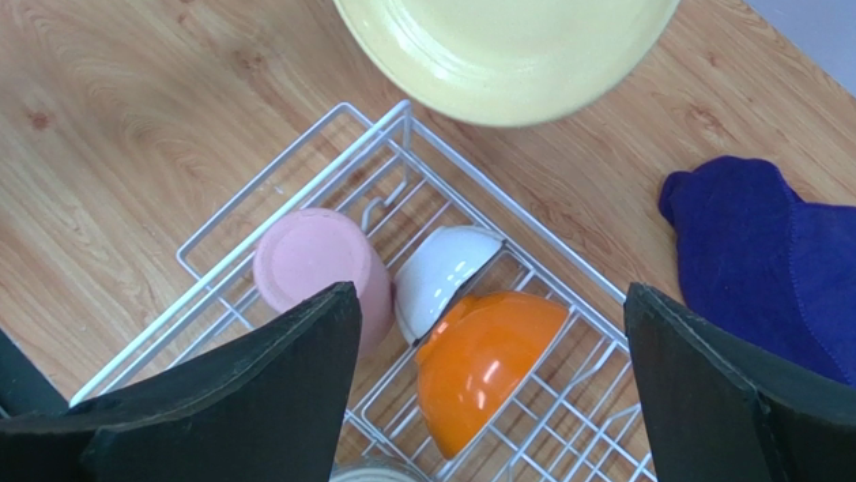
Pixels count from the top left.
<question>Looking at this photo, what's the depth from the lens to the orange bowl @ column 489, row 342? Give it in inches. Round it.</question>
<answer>13</answer>
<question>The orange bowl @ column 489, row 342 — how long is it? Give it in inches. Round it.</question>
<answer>4</answer>
